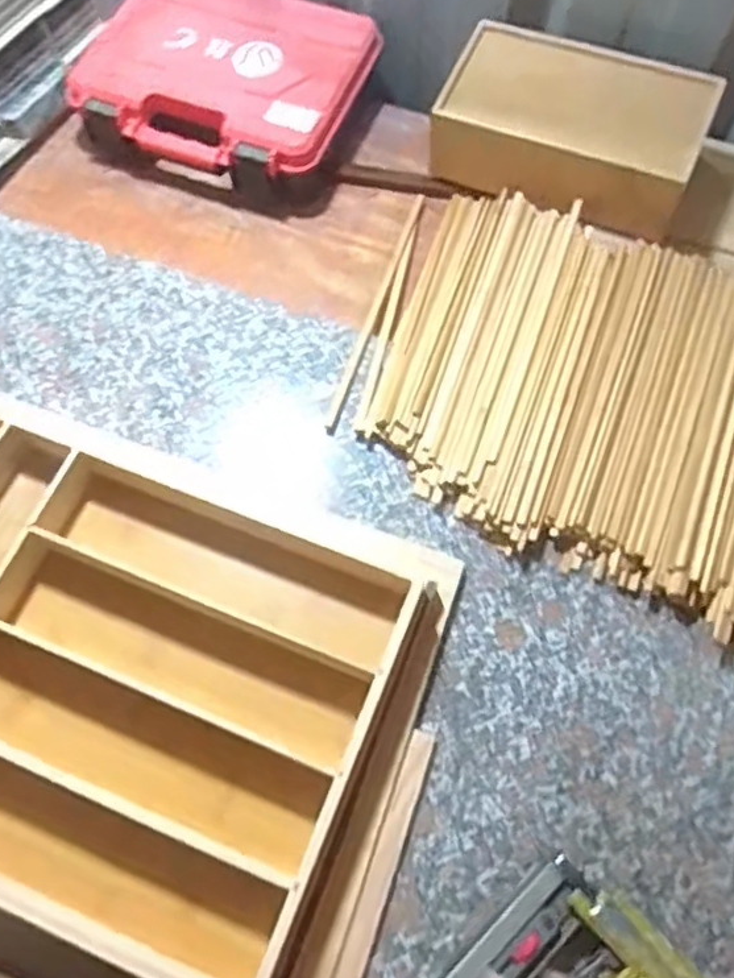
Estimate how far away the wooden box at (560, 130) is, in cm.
77.6
